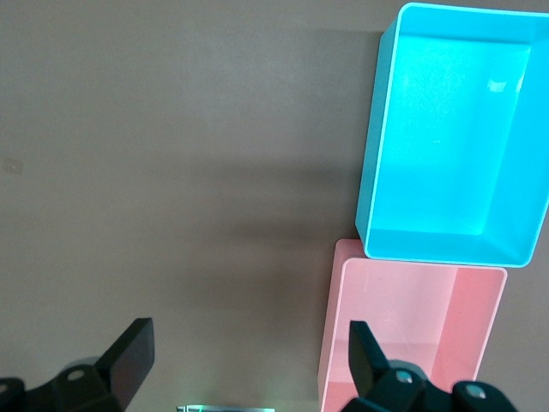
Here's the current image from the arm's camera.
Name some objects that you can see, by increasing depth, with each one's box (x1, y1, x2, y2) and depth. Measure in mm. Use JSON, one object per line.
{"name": "blue plastic bin", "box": [356, 3, 549, 267], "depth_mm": 531}
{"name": "pink plastic bin", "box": [318, 239, 507, 412], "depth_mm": 603}

